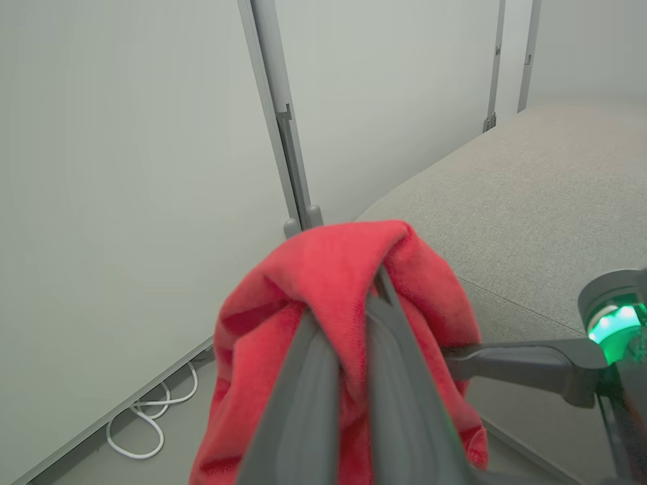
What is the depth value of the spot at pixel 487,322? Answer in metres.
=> 0.39 metres
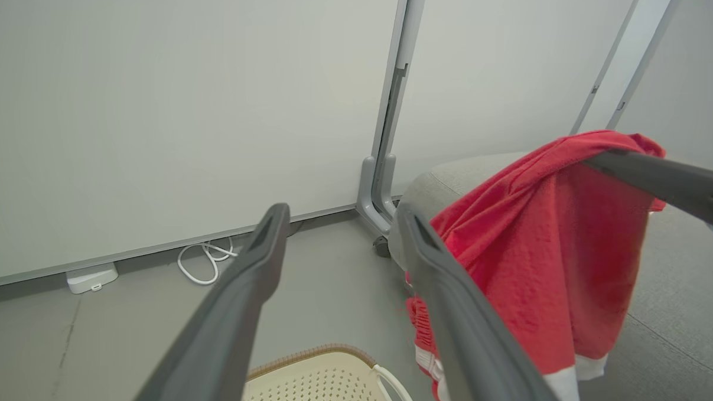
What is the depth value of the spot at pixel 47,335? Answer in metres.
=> 0.52 metres
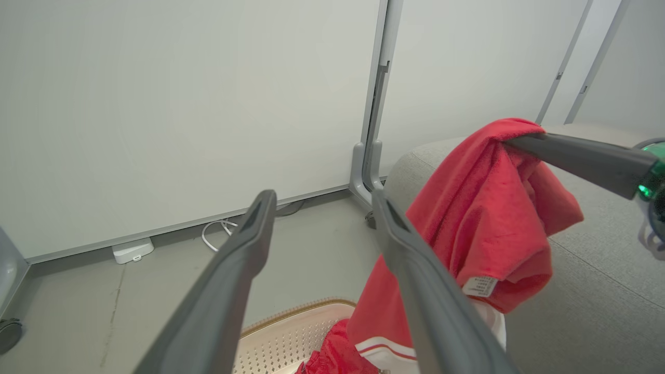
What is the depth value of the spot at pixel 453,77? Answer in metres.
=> 0.91 metres
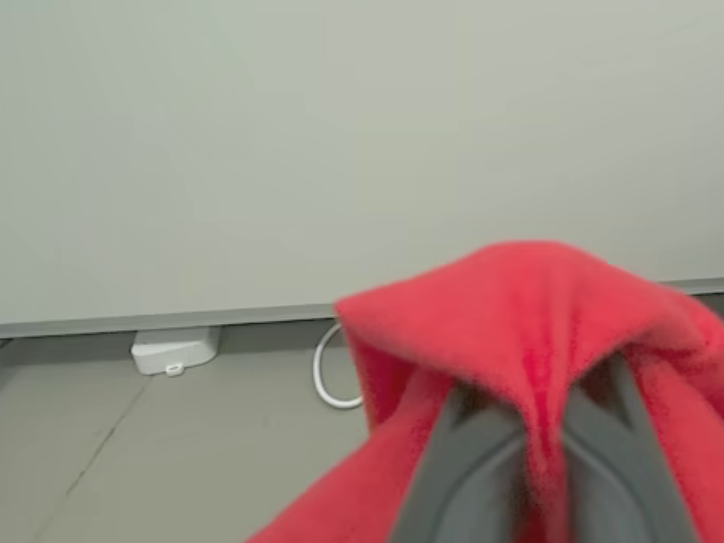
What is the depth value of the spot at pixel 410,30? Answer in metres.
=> 0.70 metres
